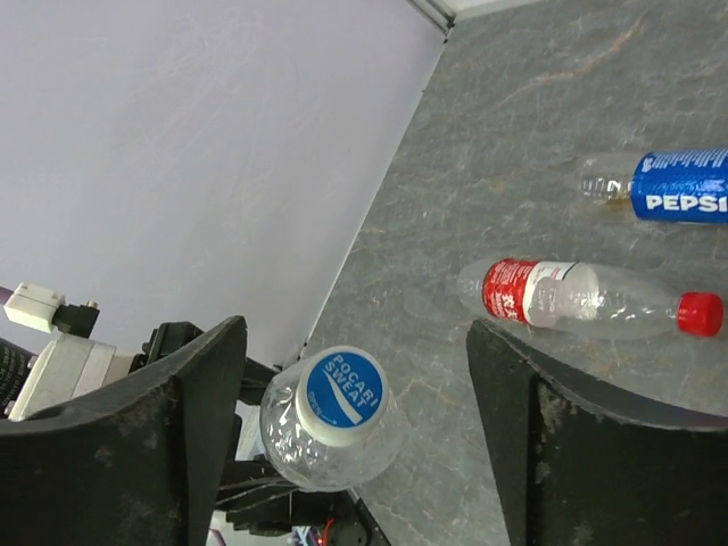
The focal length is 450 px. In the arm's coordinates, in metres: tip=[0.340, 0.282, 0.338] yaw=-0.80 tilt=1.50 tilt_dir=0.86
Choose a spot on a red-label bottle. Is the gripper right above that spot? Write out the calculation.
Red-label bottle: pixel (569, 296)
Where the gripper would land: (695, 446)
Offset right in the picture ~ -0.034 m
Offset up in the picture ~ 0.120 m
Picture right, in the arm's axes = (cos(yaw), sin(yaw)) = (cos(-0.80), sin(-0.80)) = (0.697, -0.717)
Picture up, in the arm's axes = (-sin(yaw), cos(yaw)) = (0.717, 0.697)
Move = offset right * picture right + offset up * picture up = -0.034 * (0.697, -0.717) + 0.120 * (0.717, 0.697) = (0.062, 0.108) m
New position = tip + move = (0.340, 0.282) + (0.062, 0.108) = (0.402, 0.390) m
Length of the move = sqrt(0.062**2 + 0.108**2) = 0.125 m
Lined up (within 0.02 m)? 0.125 >= 0.02, so no
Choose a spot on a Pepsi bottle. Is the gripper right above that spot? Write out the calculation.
Pepsi bottle: pixel (671, 184)
Where the gripper would land: (695, 446)
Offset right in the picture ~ 0.068 m, ignoring height (the point only appears left of the landing spot because of the viewpoint)
Offset up in the picture ~ 0.171 m
Picture right, in the arm's axes = (cos(yaw), sin(yaw)) = (cos(-0.80), sin(-0.80)) = (0.697, -0.717)
Picture up, in the arm's axes = (-sin(yaw), cos(yaw)) = (0.717, 0.697)
Move = offset right * picture right + offset up * picture up = 0.068 * (0.697, -0.717) + 0.171 * (0.717, 0.697) = (0.170, 0.070) m
New position = tip + move = (0.340, 0.282) + (0.170, 0.070) = (0.510, 0.352) m
Length of the move = sqrt(0.170**2 + 0.070**2) = 0.184 m
Lined up (within 0.02 m)? 0.184 >= 0.02, so no
